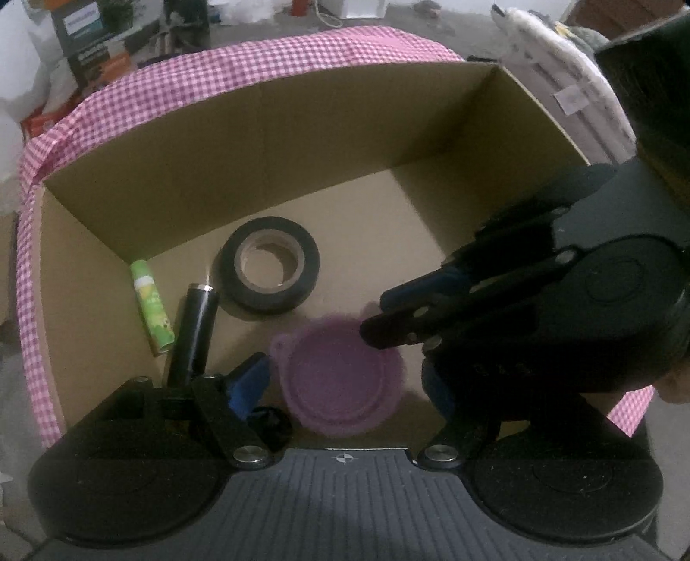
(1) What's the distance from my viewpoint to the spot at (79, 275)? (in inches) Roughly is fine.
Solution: 5 inches
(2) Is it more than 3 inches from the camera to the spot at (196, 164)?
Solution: yes
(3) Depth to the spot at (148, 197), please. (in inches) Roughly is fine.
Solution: 6 inches
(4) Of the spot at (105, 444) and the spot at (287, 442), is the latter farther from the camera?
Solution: yes
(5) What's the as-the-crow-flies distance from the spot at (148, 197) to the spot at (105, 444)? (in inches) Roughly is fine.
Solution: 5 inches
